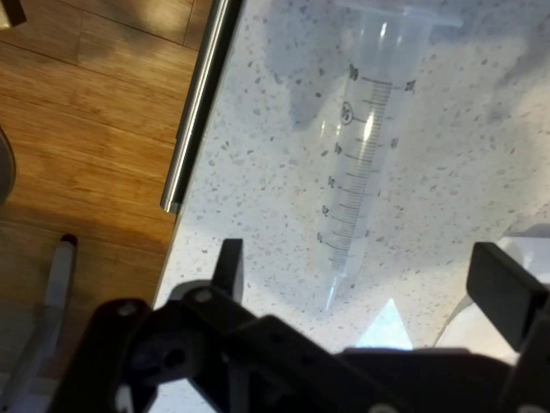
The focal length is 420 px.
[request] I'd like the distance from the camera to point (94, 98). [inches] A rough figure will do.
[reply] around 47in
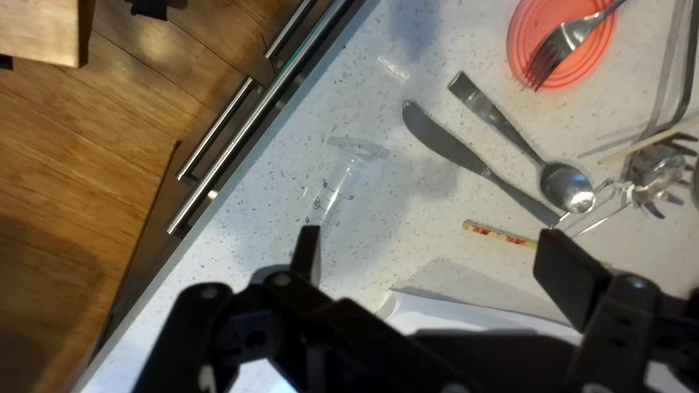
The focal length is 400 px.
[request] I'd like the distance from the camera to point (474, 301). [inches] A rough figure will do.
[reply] around 18in
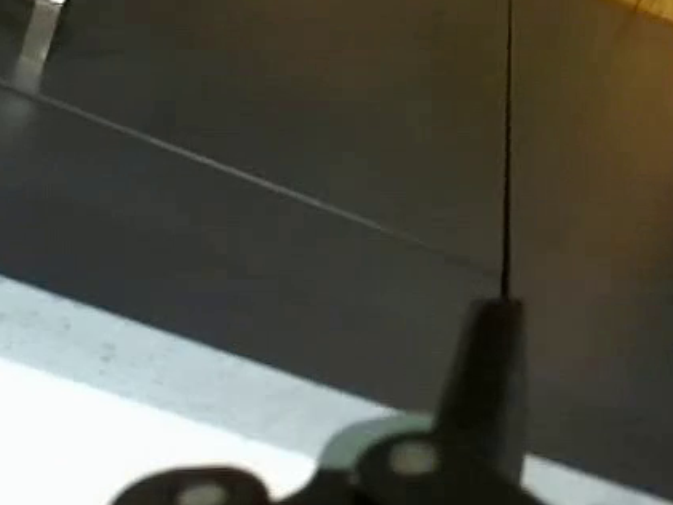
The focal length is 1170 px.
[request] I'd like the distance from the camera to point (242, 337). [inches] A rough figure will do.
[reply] around 16in
